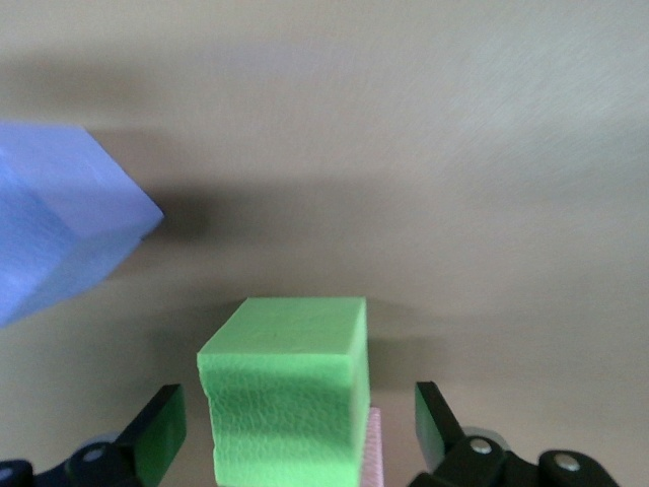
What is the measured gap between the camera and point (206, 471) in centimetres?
23.5

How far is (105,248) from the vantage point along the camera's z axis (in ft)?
0.574

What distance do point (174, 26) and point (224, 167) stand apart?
0.220 ft

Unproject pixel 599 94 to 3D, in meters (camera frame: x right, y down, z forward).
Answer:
(0.113, -0.062, 0.161)

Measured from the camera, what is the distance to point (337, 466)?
14.2cm

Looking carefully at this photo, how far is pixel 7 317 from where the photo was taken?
6.21 inches

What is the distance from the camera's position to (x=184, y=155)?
0.630 feet

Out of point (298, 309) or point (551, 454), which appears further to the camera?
point (298, 309)

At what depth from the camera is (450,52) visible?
16.6cm

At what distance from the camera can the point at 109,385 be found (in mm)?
230

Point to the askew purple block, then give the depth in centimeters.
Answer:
(57,228), 14.3 centimeters

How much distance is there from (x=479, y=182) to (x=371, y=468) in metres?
0.154

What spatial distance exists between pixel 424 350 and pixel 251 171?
123 millimetres

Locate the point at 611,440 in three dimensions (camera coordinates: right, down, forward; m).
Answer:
(0.142, 0.098, 0.194)

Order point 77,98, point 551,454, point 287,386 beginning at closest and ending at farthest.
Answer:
point 551,454 → point 287,386 → point 77,98

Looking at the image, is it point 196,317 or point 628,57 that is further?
point 196,317

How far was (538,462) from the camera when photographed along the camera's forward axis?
100mm

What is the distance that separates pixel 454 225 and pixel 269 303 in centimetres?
9.7

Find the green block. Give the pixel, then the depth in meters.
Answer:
(286, 397), 0.140 meters
